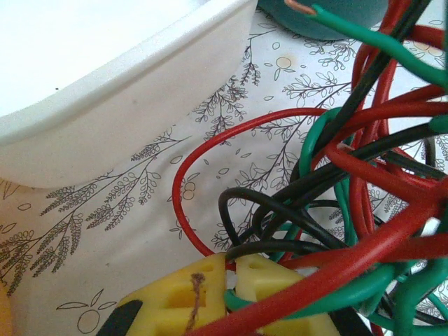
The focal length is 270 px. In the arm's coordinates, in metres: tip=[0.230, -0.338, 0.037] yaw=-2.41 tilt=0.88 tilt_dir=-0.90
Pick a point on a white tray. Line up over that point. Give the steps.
White tray: at (52, 126)
Where the gripper would land: (228, 272)
Offset right in the image ≈ -0.048 m
Offset up in the image ≈ 0.031 m
Image right, in the arm's axes = (cos(yaw), sin(yaw)) = (cos(-2.41), sin(-2.41)) = (-0.744, -0.668)
Image up, in the arm's axes = (-sin(yaw), cos(yaw)) = (0.668, -0.744)
Move = offset right × image right + offset up × image up = -0.048 × (-0.744, -0.668) + 0.031 × (0.668, -0.744) = (0.056, 0.009) m
New position = tip + move = (0.230, -0.338) + (0.056, 0.009) = (0.286, -0.329) m
Distance to move = √(0.056² + 0.009²) = 0.057 m
Lined up before moving (within 0.02 m)? 0.057 ≥ 0.02, so no
